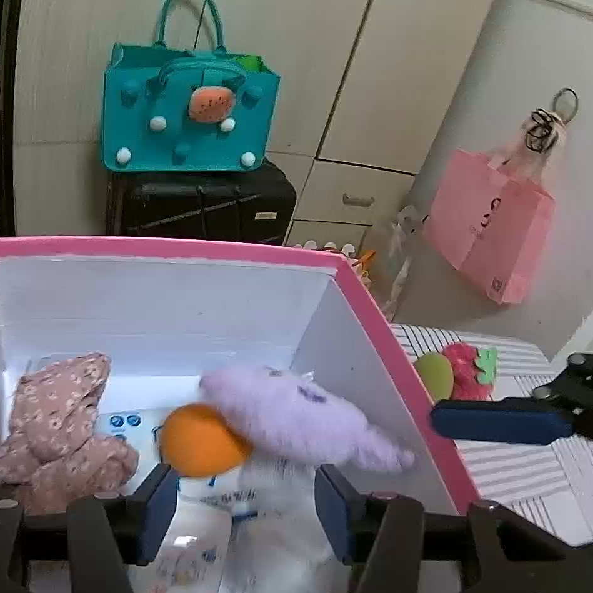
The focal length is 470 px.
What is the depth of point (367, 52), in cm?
82.8
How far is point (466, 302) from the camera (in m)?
1.03
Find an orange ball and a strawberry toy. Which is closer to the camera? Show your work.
Orange ball: pixel (201, 449), depth ≈ 22.1 cm
Strawberry toy: pixel (467, 370), depth ≈ 34.9 cm
Comparison: 22.1 < 34.9
Closer to the camera: orange ball
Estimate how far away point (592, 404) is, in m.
0.13
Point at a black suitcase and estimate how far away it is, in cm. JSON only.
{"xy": [201, 207], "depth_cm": 78.6}
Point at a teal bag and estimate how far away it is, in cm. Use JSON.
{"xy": [188, 121], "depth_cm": 68.5}
